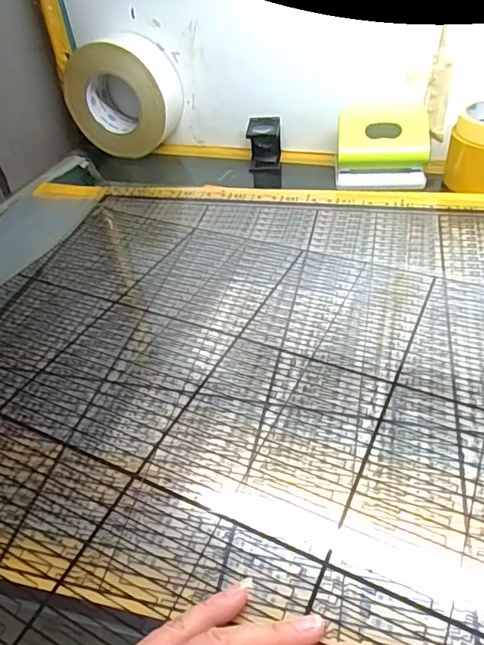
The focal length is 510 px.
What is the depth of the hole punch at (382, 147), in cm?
57.2
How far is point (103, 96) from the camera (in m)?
0.64
